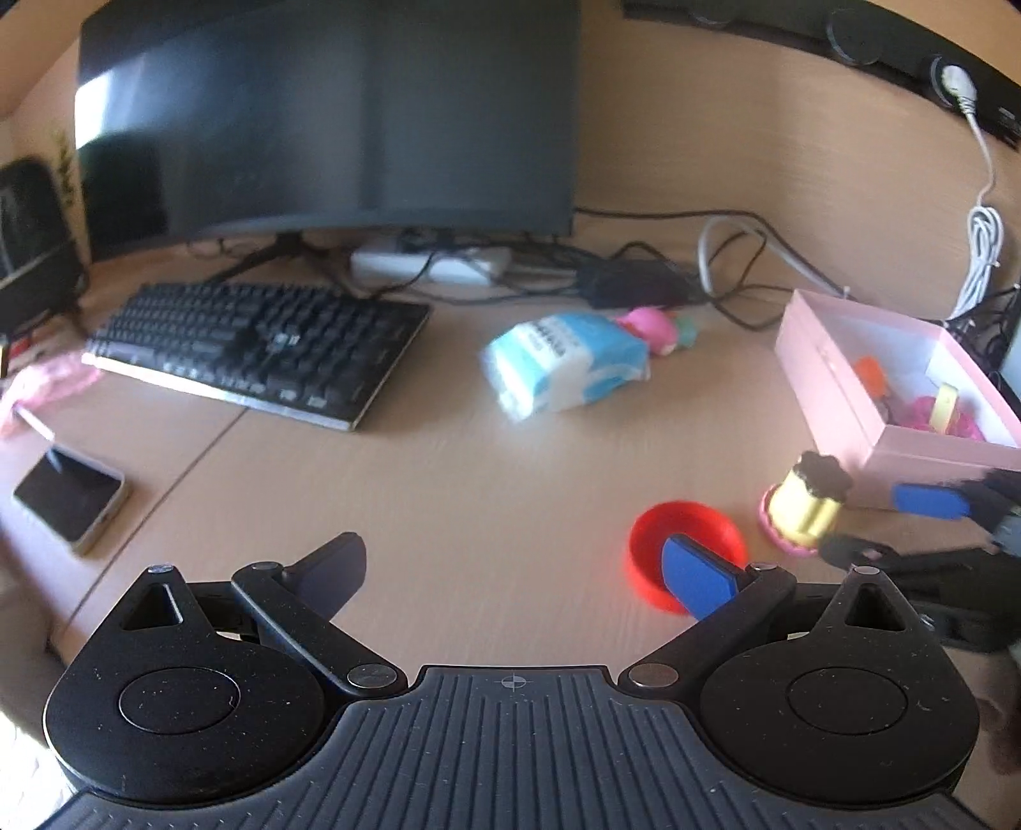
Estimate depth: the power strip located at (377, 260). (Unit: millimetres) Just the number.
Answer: 496
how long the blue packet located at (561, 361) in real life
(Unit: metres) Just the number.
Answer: 0.109
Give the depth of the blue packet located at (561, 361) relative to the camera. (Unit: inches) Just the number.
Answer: 11.8
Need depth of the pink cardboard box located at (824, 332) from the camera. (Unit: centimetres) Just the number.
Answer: 29.2
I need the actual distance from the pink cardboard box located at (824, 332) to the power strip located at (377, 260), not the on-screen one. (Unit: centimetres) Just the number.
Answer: 44.5
